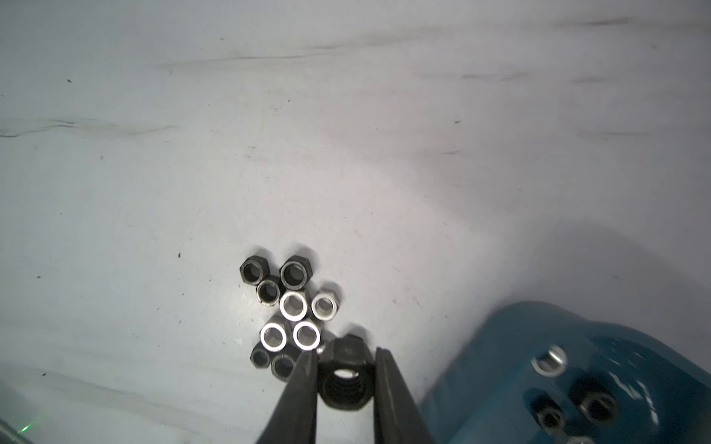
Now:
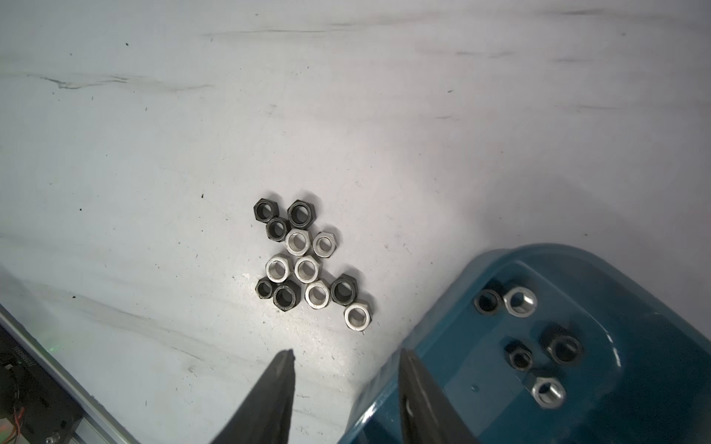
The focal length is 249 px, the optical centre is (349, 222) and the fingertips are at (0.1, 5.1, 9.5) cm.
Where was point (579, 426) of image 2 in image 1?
out of view
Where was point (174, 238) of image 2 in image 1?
[152, 304]
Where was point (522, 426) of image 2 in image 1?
out of view
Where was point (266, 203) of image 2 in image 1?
[254, 263]
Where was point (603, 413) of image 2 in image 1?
out of view
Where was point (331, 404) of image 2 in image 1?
out of view
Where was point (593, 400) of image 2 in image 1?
out of view
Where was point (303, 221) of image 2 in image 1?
[298, 280]
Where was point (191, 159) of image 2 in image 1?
[160, 213]
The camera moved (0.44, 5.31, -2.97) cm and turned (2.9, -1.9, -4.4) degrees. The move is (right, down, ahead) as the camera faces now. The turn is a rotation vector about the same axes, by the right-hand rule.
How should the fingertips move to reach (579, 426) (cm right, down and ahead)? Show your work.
Match in image 1: out of view, so can't triangulate
Depth by eye ≈ 20.3 cm
Right of the camera ≈ 18.8 cm
Down from the camera ≈ 15.6 cm
From the fingertips = (right, down, depth) − fingertips = (18.8, 15.6, 20.3) − (0.1, 5.1, 9.5) = (18.7, 10.5, 10.8) cm
Between the fingers? no
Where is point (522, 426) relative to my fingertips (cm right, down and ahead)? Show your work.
Match in image 1: out of view, so can't triangulate
Depth by eye ≈ 21.1 cm
Right of the camera ≈ 14.7 cm
Down from the camera ≈ 16.2 cm
From the fingertips = (right, down, depth) − fingertips = (14.7, 16.2, 21.1) − (0.1, 5.1, 9.5) = (14.6, 11.1, 11.6) cm
Between the fingers? no
